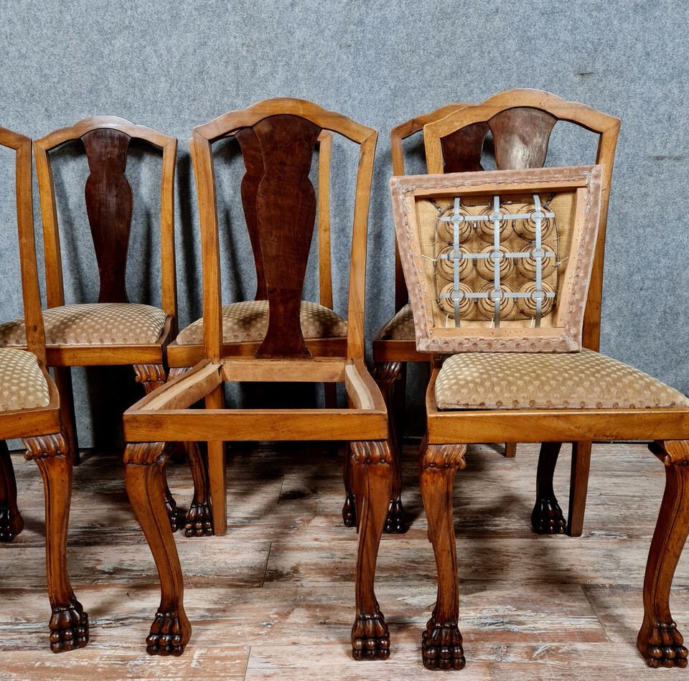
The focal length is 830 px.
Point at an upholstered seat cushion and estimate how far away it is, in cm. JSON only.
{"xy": [256, 323], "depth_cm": 195.1}
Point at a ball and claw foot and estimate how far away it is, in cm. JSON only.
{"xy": [442, 646], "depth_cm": 149.2}
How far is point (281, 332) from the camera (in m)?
1.770
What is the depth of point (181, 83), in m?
2.336
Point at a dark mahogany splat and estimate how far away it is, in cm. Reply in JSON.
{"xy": [283, 224], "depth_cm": 171.4}
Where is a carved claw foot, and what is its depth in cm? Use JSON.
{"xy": [69, 628], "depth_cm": 154.4}
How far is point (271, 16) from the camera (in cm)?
230.2
